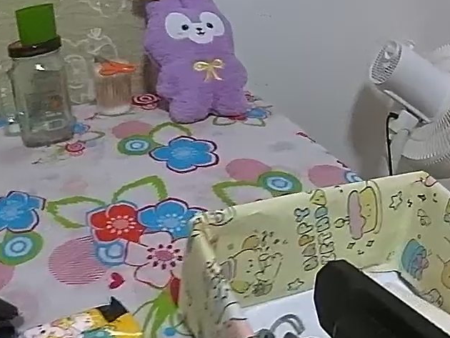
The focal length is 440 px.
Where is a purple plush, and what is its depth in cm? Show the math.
Location: (195, 55)
Edge pixels: (143, 58), (234, 44)
Size in the image = sqrt((234 - 143)^2 + (58 - 44)^2) = 92 px
Actual size: about 13.6 cm
Distance from the camera = focal length * actual size / size in the image = 440 * 13.6 / 92 = 65.0 cm
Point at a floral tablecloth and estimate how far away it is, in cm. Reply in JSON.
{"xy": [45, 212], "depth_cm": 44.6}
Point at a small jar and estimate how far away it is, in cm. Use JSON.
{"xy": [116, 87], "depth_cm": 62.5}
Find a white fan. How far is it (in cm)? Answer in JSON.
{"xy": [445, 105], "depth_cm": 69.0}
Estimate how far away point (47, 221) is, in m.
0.434
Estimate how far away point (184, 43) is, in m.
0.596
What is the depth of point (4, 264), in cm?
38.0
